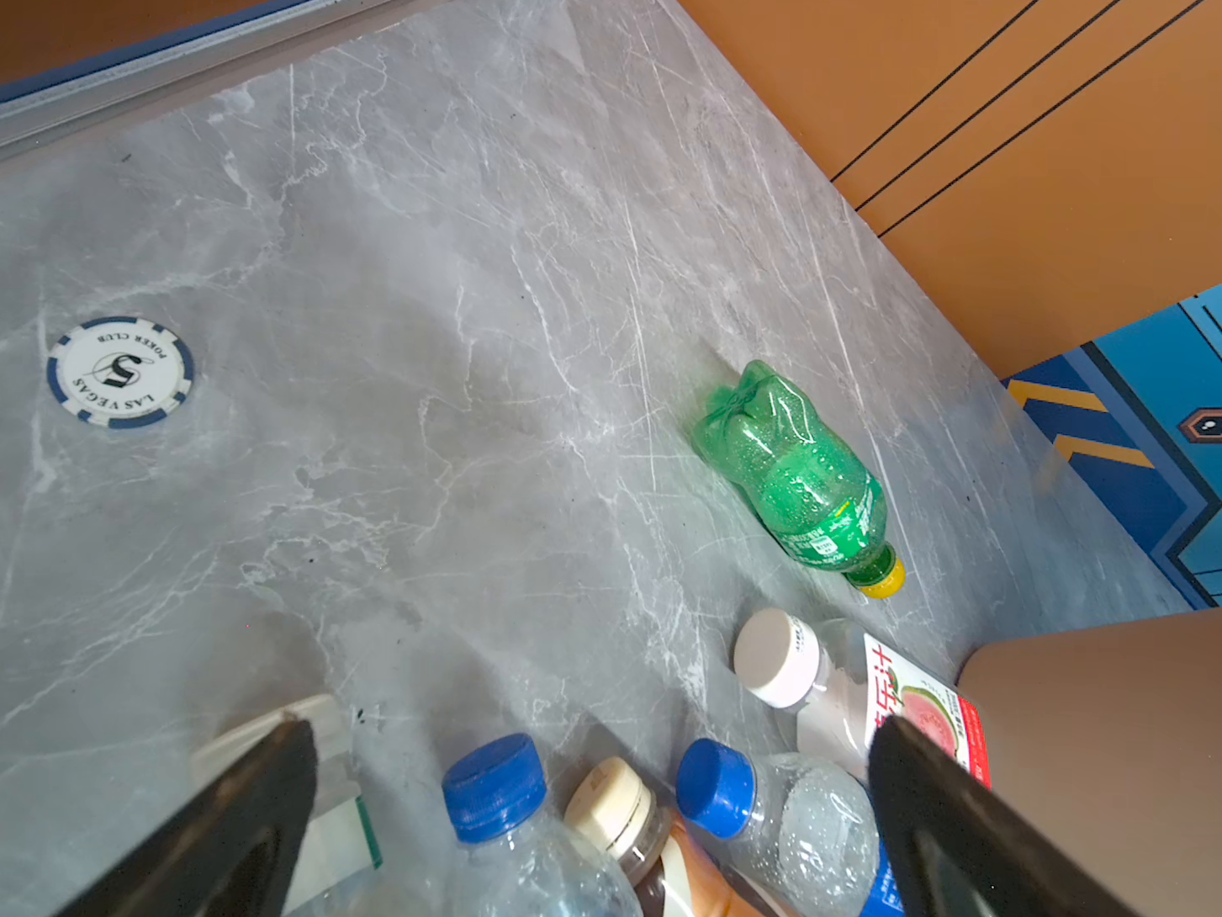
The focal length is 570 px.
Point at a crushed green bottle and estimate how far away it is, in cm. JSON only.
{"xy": [763, 436], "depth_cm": 28.4}
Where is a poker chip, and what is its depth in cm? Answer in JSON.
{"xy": [119, 366], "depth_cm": 20.0}
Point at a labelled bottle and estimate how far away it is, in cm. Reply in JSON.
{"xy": [819, 671], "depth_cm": 26.7}
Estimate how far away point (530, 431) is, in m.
0.279
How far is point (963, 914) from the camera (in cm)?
8.1
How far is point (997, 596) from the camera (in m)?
0.445
